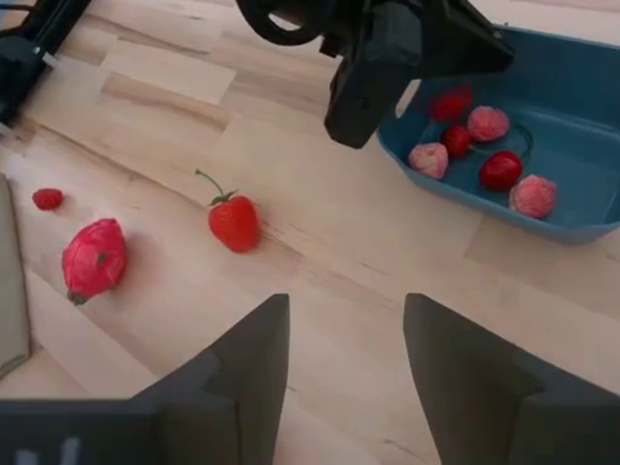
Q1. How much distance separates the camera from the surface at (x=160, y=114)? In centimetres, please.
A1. approximately 43.6 centimetres

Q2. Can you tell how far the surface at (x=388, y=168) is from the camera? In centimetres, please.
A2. approximately 31.8 centimetres

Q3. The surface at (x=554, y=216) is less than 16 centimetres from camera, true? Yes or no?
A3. no

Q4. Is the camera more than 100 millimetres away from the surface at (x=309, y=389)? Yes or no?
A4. yes

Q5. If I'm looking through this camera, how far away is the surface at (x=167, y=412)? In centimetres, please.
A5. approximately 3.5 centimetres

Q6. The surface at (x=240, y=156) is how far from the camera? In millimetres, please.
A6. approximately 376 millimetres

